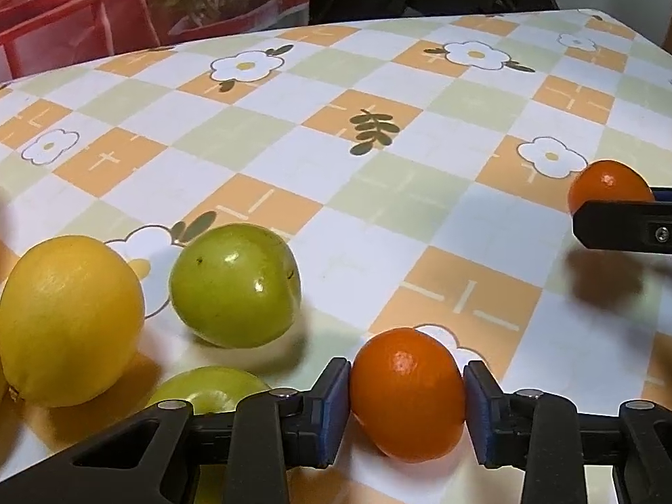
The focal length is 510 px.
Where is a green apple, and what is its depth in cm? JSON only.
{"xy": [236, 284], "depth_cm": 16.0}
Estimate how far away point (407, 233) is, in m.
0.236
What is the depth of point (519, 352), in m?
0.194
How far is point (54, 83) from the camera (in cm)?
33.1
